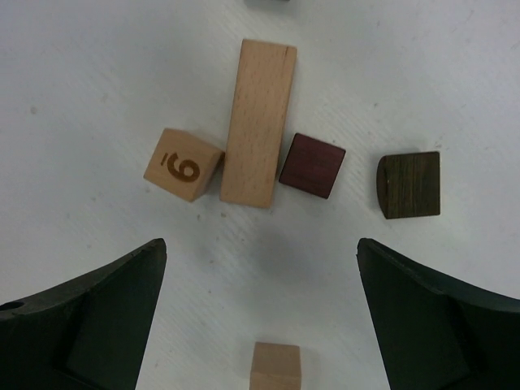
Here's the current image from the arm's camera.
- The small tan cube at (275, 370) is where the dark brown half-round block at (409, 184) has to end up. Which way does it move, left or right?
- left
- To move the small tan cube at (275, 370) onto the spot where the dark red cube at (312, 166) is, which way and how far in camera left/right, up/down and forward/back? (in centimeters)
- right: 2.0 centimetres, up: 11.7 centimetres and back: 1.0 centimetres
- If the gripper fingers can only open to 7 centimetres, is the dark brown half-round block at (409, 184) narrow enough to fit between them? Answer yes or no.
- yes
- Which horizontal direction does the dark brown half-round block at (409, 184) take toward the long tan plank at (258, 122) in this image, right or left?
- left
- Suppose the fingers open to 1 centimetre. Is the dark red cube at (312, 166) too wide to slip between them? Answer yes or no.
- yes
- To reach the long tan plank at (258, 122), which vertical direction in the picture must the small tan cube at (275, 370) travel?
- up
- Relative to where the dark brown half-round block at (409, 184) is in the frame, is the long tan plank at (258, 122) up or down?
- up
